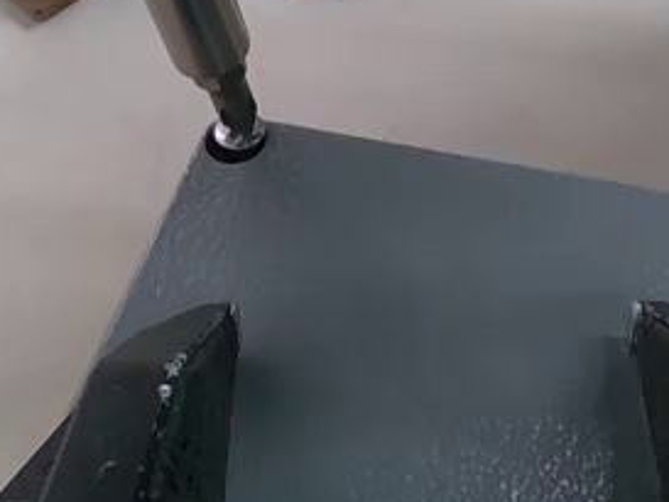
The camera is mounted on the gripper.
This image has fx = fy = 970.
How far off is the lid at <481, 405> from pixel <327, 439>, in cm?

Looks like 1.7 cm.

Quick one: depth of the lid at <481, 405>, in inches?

The camera is 4.0 in from the lid at <481, 405>.

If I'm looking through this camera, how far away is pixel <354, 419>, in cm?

Somewhere near 10.1 cm.

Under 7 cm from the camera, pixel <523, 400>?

no

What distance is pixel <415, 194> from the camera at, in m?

Depth: 0.117 m.

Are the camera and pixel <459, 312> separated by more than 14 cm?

no

